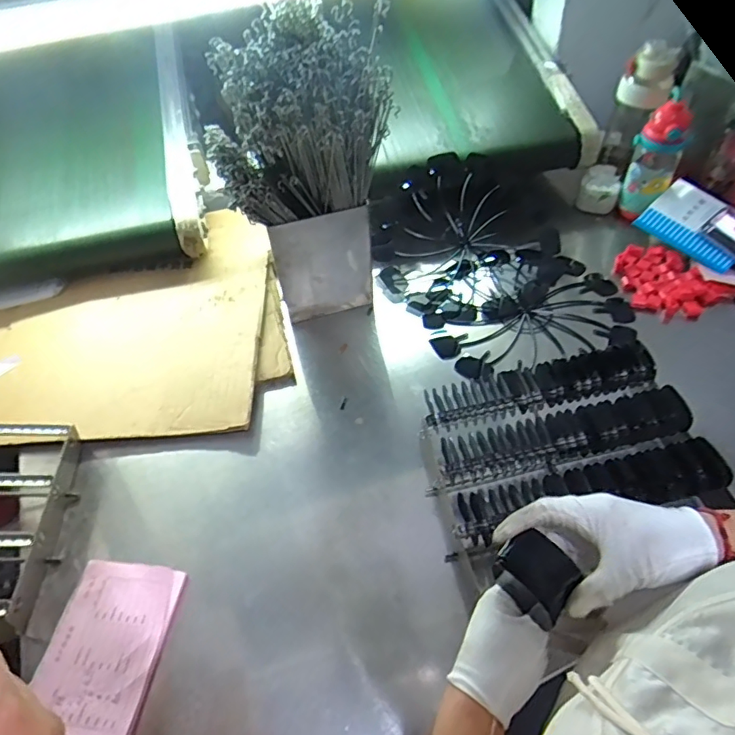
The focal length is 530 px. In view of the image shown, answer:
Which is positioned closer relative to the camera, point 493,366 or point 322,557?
point 322,557

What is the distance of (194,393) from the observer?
0.770 meters

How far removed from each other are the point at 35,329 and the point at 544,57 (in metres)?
1.050

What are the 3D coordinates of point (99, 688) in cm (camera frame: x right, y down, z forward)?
(-27.8, 33.3, 54.6)

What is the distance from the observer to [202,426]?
738 mm

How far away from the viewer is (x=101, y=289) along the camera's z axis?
0.907 m

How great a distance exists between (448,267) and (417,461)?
42.3cm

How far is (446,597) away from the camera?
60.4 cm

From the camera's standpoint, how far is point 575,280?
2.999 ft

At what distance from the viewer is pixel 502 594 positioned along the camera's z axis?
1.392 feet

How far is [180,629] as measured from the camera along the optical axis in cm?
57.9

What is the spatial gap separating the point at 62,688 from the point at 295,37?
745 mm

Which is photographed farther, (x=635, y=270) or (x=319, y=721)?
(x=635, y=270)

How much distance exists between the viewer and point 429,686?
548mm

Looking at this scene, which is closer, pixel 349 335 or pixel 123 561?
pixel 123 561

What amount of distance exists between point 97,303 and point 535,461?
738 mm

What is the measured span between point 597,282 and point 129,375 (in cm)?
78.6

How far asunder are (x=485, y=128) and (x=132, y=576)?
0.904 meters

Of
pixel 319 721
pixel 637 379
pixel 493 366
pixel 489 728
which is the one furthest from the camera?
pixel 493 366

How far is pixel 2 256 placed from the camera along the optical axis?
2.845 feet

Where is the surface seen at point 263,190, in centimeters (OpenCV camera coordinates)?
(-12.7, -21.6, 64.3)

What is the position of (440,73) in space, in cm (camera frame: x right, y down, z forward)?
(14.4, -57.8, 103.4)

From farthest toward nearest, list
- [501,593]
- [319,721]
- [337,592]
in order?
[337,592] > [319,721] > [501,593]
